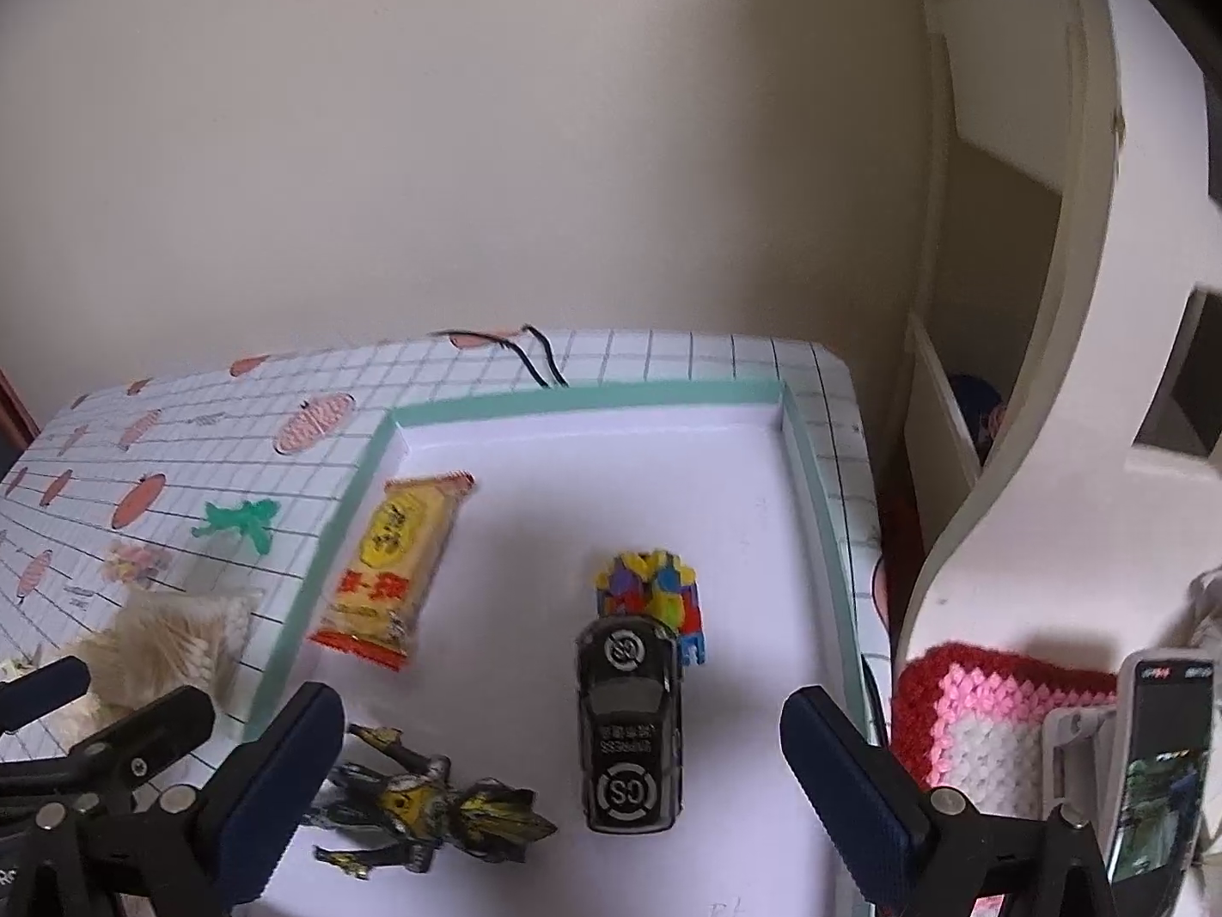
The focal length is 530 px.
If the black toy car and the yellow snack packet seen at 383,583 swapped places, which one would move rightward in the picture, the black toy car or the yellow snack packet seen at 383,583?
the yellow snack packet
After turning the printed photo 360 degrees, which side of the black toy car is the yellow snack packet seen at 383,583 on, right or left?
left
